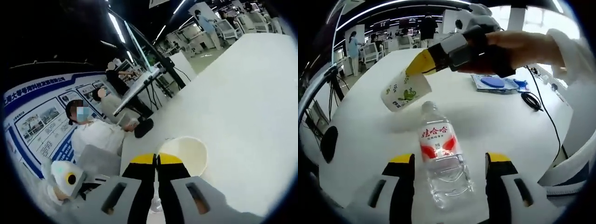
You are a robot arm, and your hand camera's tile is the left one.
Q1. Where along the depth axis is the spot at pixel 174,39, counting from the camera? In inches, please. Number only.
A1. 162.9

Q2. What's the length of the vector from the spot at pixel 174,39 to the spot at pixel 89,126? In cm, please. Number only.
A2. 531.1

